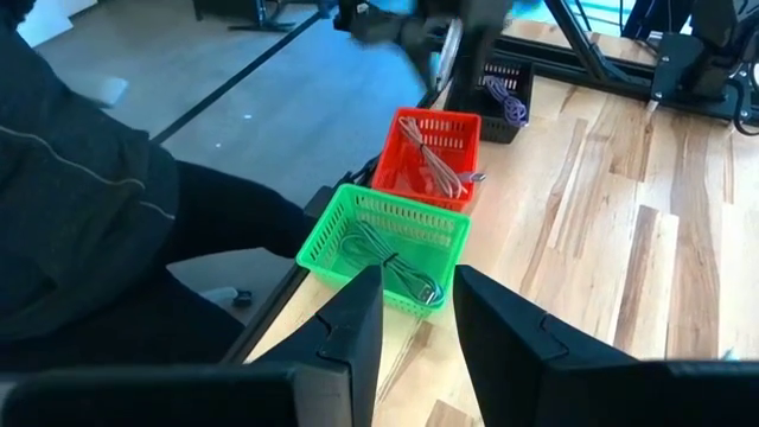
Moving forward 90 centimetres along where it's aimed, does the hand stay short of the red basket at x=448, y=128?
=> No
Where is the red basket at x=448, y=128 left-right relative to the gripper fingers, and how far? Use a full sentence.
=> The left/right displacement of the red basket at x=448, y=128 relative to the tool tip is 7.2 centimetres right.
